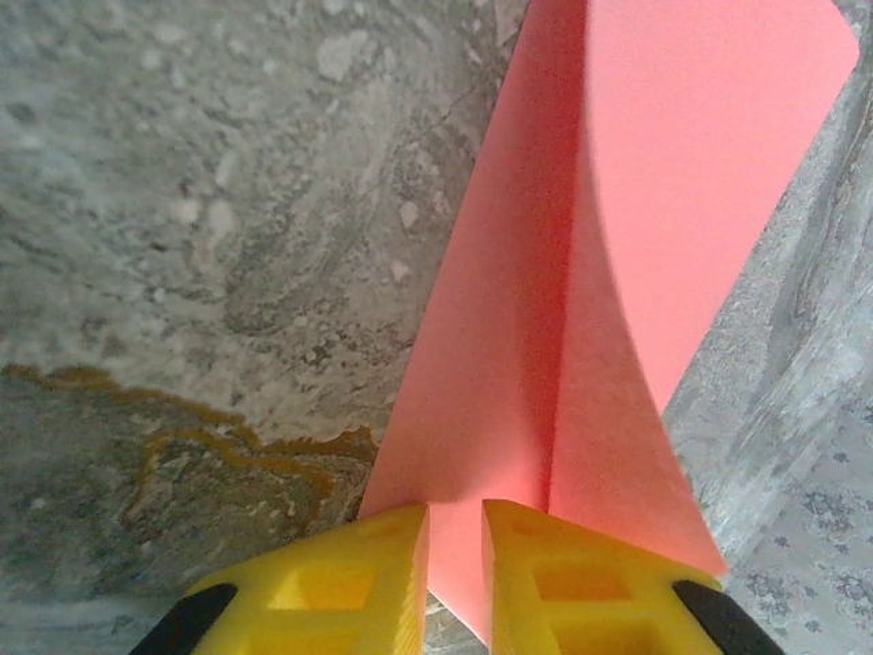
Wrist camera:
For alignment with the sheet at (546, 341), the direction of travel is right.
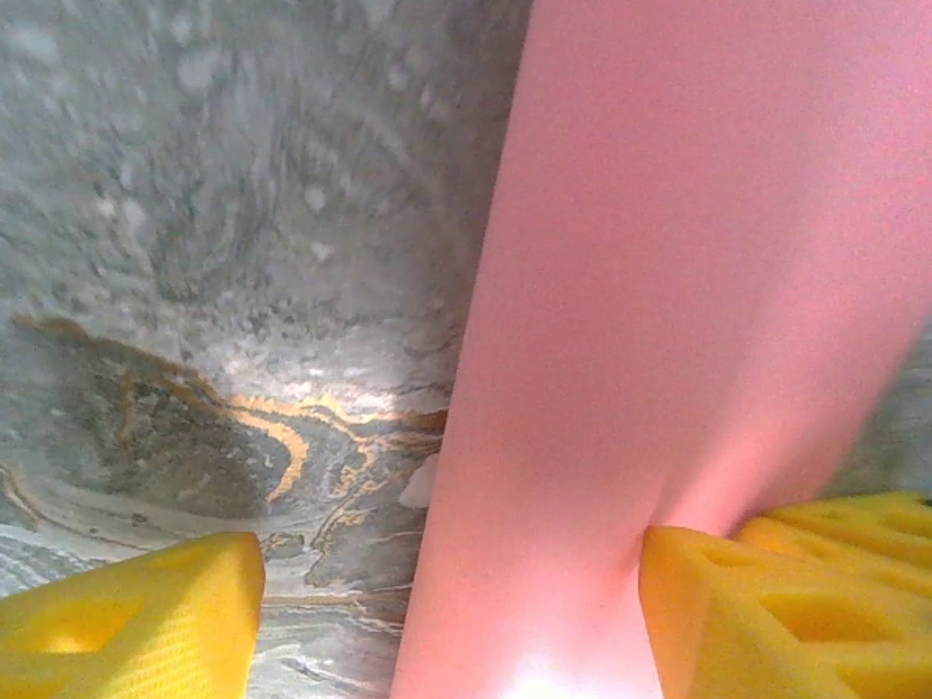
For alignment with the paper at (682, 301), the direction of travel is right.
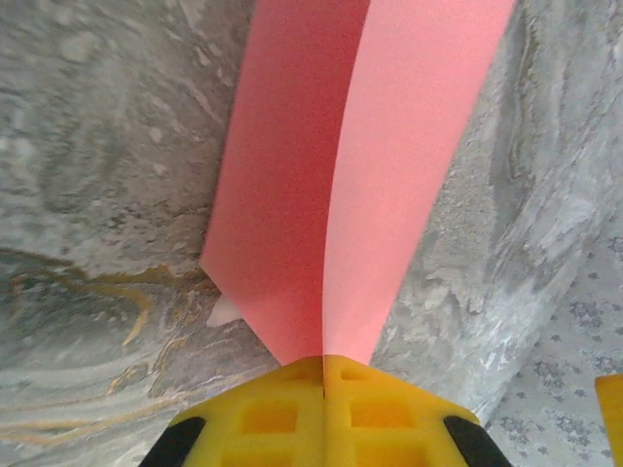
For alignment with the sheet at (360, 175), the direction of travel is right.
